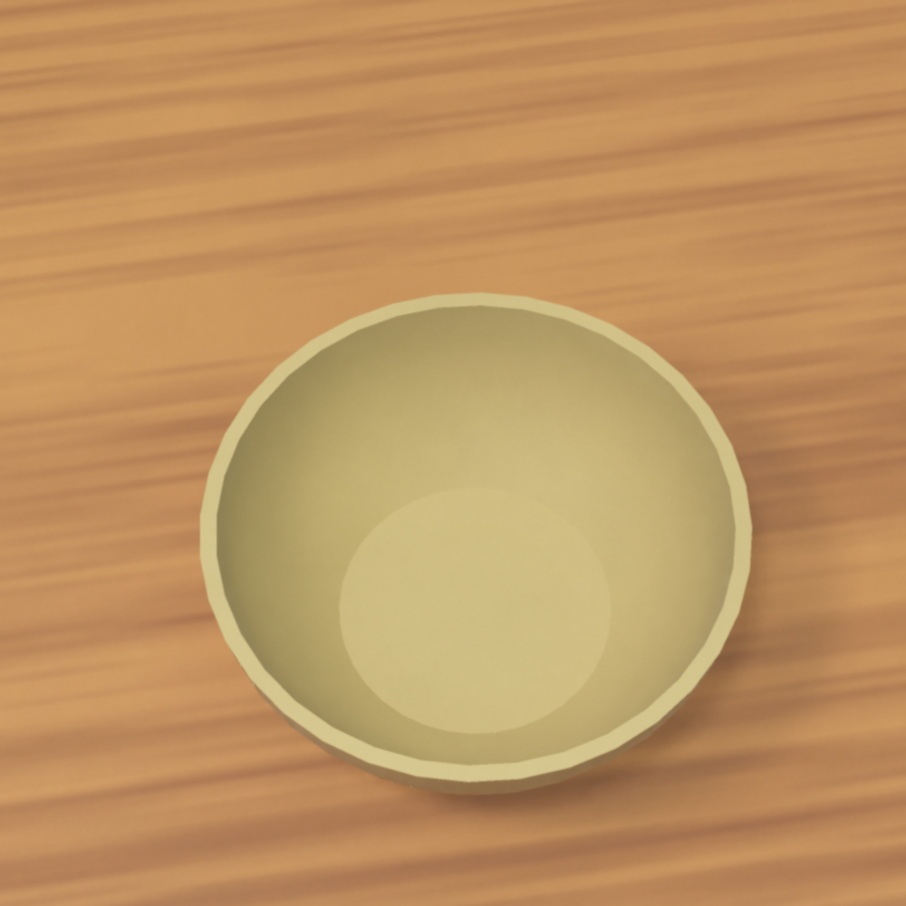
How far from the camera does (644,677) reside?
399 mm

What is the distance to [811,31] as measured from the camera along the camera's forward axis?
19.62 inches

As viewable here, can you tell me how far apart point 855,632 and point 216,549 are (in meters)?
0.131

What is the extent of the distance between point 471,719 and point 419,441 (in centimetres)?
6.0

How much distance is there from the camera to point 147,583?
42.6 cm

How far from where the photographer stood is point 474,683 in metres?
0.410

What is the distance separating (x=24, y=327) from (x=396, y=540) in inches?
3.92

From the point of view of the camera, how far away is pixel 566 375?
1.374 feet

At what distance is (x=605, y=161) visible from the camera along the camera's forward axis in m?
0.479

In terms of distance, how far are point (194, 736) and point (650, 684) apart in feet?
0.296

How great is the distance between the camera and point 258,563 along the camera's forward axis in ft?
1.328

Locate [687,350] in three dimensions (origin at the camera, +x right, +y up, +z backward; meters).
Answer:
(0.051, 0.022, -0.453)

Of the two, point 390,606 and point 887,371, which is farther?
point 887,371

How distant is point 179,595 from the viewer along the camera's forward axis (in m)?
0.424

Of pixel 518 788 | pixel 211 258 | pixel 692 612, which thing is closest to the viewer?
pixel 518 788

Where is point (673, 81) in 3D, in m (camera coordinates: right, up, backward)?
(0.052, 0.088, -0.491)

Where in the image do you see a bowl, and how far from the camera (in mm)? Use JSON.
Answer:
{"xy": [476, 542], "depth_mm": 425}

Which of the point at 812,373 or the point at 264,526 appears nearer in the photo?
the point at 264,526
